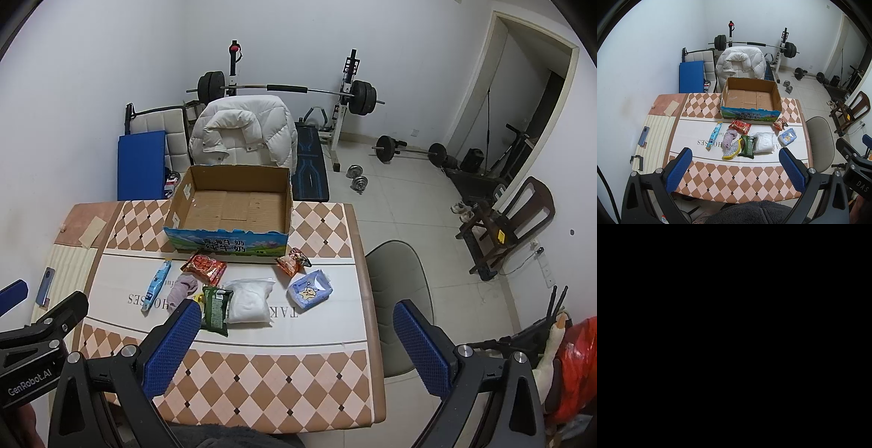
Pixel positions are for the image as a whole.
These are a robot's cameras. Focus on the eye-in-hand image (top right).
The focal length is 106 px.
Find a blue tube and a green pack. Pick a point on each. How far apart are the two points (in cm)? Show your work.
Blue tube: at (714, 134), depth ≈ 55.8 cm
Green pack: at (747, 146), depth ≈ 50.1 cm
Gap across the image ≈ 17.9 cm
Depth gap = 55.8 − 50.1 = 5.7 cm
Distance = √(gap across the image² + depth gap²) = √(17.9² + 5.7²) = 18.8 cm
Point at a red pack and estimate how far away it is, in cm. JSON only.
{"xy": [739, 126], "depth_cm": 57.2}
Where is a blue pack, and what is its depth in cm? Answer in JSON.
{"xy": [787, 137], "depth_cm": 54.1}
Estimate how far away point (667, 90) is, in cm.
88.1
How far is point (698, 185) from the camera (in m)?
0.428
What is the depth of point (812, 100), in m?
1.691
